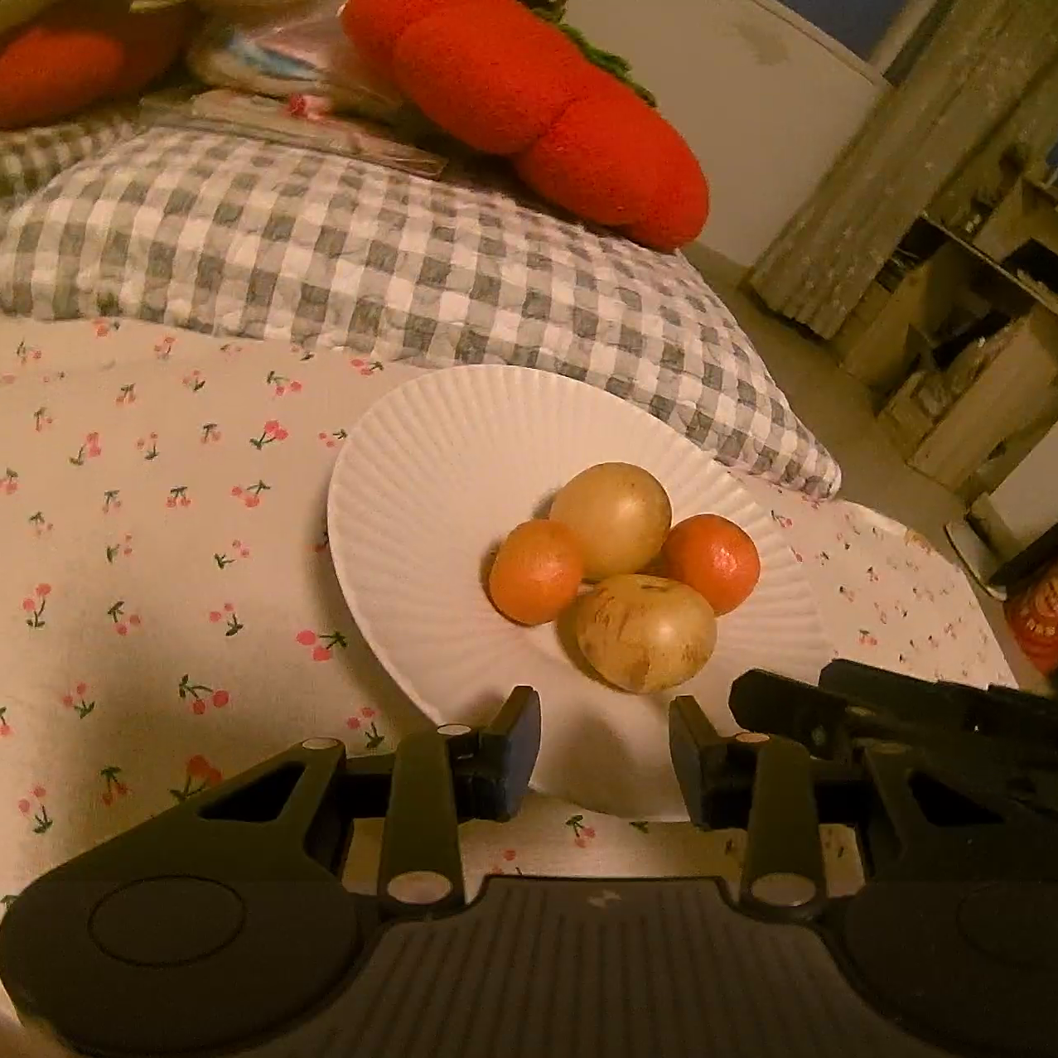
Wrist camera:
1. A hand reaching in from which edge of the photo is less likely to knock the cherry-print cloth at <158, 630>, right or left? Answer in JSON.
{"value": "right"}
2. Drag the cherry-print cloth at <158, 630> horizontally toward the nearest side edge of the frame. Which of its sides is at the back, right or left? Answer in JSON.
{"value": "right"}
